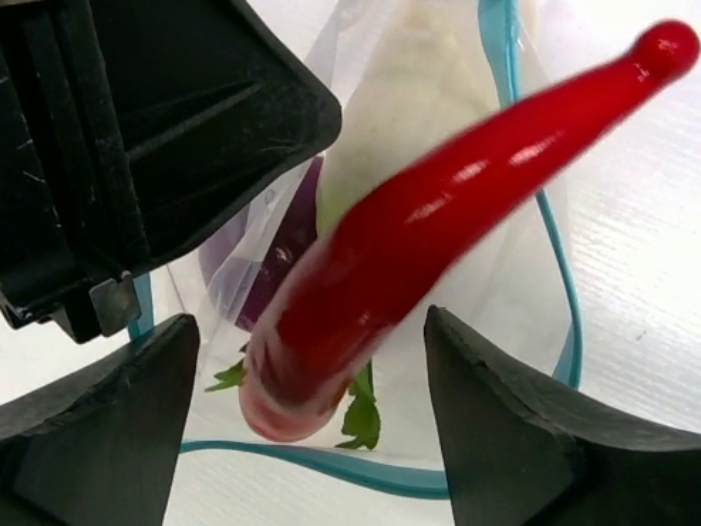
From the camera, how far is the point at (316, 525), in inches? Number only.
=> 10.6
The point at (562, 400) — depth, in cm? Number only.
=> 8.8
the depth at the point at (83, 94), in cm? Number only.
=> 8.1
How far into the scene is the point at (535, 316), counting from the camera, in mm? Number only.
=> 241
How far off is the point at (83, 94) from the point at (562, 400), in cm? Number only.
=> 8.6
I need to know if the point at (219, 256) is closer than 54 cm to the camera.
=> Yes.
